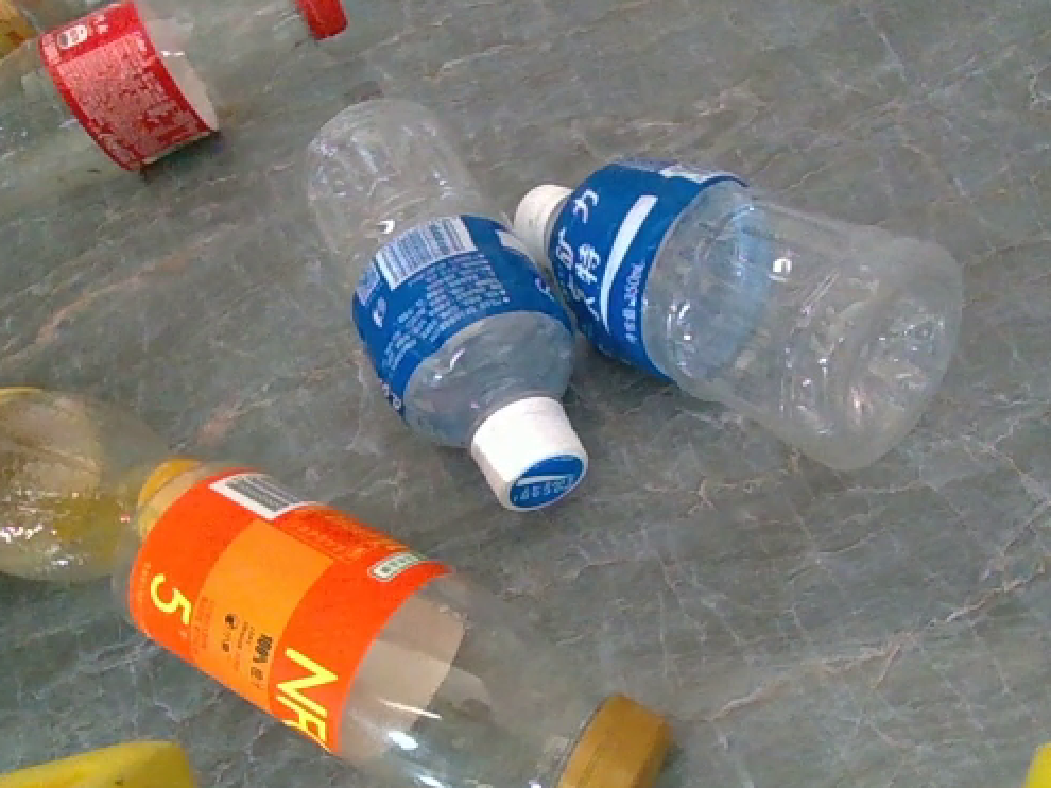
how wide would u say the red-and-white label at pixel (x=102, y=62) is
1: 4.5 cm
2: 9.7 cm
1: 4.5 cm
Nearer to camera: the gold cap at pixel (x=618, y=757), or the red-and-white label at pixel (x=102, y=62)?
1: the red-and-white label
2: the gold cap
2: the gold cap
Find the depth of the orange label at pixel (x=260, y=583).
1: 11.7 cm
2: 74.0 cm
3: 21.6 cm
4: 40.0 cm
3: 21.6 cm
